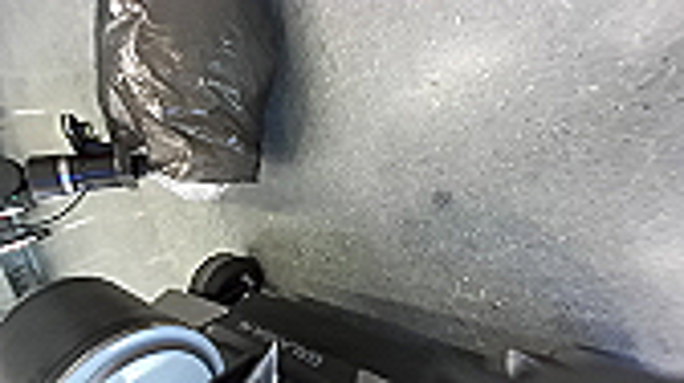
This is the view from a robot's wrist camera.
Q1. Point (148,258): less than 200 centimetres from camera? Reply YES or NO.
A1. YES

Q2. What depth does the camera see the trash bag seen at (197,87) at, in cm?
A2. 42.9 centimetres

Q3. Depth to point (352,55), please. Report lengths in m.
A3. 0.441 metres

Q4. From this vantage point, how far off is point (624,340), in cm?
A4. 35.1 centimetres

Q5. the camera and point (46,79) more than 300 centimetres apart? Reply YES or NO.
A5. NO

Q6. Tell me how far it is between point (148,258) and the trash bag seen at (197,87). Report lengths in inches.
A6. 34.9 inches

